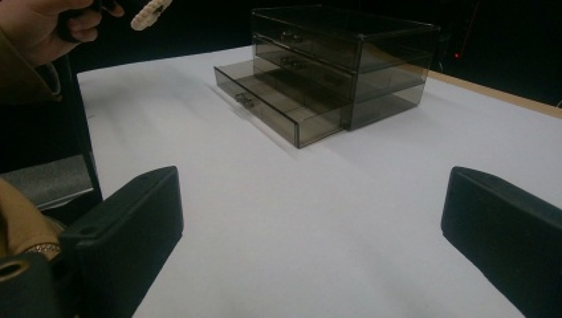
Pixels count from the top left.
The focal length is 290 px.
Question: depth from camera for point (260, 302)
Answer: In camera coordinates, point (260, 302) has a depth of 168 mm.

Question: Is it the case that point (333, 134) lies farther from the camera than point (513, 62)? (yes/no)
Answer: no

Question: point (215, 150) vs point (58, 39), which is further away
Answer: Looking at point (215, 150) and point (58, 39), the one further back is point (58, 39).

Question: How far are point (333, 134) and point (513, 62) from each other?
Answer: The Euclidean distance from point (333, 134) to point (513, 62) measures 2098 mm.

